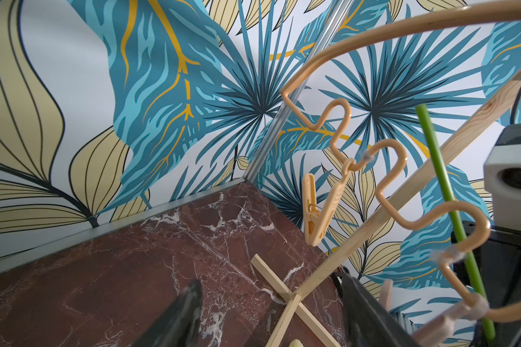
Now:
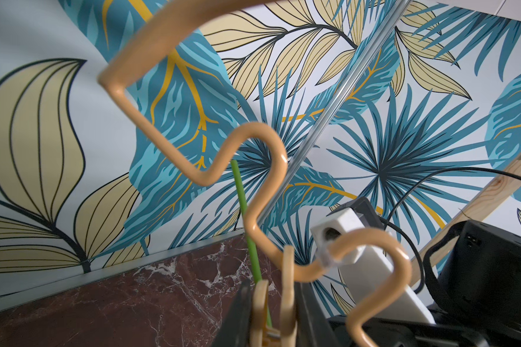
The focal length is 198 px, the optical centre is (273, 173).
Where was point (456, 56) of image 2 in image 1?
out of view
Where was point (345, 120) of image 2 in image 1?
[338, 55]
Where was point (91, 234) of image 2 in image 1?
[90, 191]
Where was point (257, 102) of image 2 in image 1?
[240, 37]
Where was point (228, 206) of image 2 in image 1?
[223, 157]
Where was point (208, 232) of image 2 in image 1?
[205, 183]
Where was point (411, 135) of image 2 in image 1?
[407, 66]
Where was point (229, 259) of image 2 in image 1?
[229, 206]
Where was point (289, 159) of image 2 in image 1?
[279, 103]
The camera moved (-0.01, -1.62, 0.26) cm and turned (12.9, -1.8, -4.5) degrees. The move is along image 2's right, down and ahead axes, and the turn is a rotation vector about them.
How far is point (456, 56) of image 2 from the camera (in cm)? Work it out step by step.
Match in image 1: out of view, so can't triangulate
Depth by eye ≈ 56.1 cm
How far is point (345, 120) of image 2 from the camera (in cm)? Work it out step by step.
Match in image 1: (338, 55)
Lens distortion: small, but non-square pixels can throw off triangulation
Depth by eye ≈ 70.4 cm
